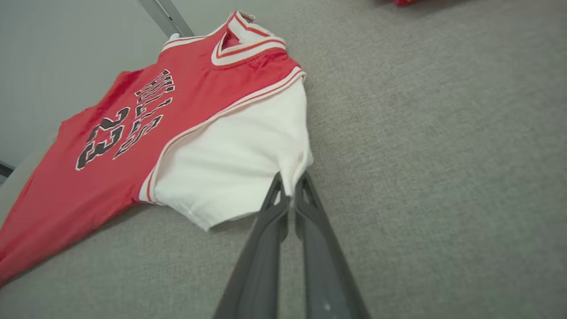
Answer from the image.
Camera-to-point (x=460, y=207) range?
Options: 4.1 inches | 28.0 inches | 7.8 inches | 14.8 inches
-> 4.1 inches
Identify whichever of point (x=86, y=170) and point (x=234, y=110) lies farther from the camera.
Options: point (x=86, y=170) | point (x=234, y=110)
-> point (x=86, y=170)
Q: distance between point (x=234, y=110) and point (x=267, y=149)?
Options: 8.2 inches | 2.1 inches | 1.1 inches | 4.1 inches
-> 2.1 inches
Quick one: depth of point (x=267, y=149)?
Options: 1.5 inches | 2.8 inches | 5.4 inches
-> 5.4 inches
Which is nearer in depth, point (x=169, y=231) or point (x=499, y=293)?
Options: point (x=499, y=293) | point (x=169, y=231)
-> point (x=499, y=293)
